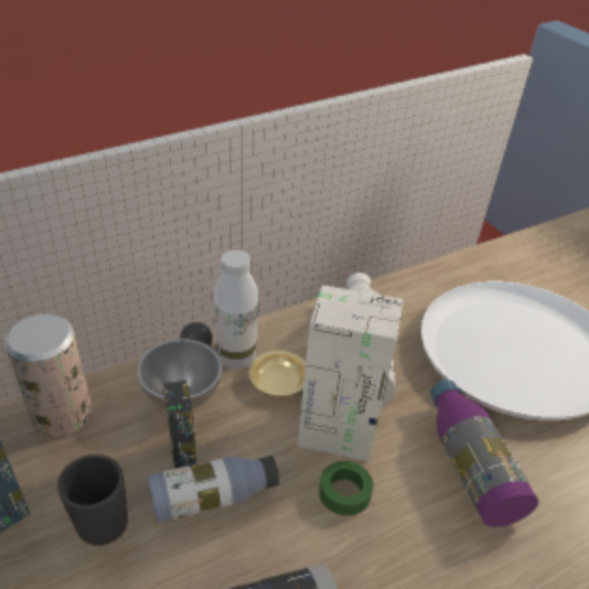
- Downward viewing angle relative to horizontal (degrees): 39°
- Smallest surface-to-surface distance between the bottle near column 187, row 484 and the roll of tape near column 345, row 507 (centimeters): 4.0 centimetres
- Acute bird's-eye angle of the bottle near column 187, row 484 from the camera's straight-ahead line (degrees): 68°
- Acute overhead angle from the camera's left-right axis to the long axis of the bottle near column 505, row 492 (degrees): 75°
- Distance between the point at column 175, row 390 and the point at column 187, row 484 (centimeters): 8.9 centimetres
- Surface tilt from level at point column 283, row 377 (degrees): 1°
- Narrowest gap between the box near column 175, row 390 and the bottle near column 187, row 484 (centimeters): 1.4 centimetres
